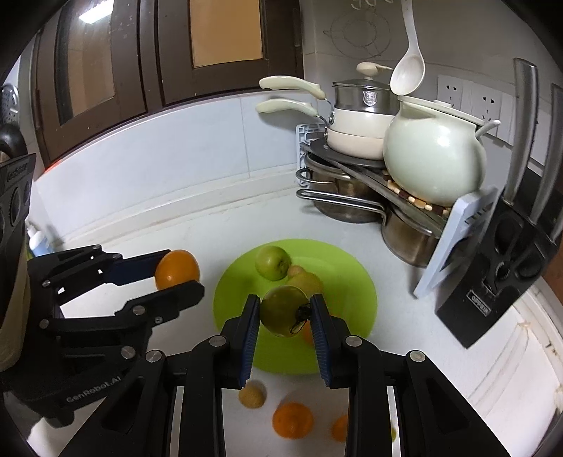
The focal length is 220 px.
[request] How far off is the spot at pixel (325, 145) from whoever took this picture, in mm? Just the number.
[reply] 415
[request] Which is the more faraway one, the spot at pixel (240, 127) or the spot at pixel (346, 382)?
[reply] spot at pixel (240, 127)
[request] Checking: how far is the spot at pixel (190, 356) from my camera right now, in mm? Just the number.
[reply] 67
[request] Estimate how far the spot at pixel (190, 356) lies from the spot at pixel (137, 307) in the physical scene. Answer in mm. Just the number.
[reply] 50
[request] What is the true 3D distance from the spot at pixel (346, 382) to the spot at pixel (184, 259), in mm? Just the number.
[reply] 119
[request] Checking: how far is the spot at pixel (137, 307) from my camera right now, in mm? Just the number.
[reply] 91
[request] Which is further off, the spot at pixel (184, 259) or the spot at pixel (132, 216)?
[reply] spot at pixel (132, 216)
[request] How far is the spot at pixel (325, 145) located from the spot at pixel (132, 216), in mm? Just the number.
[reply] 472
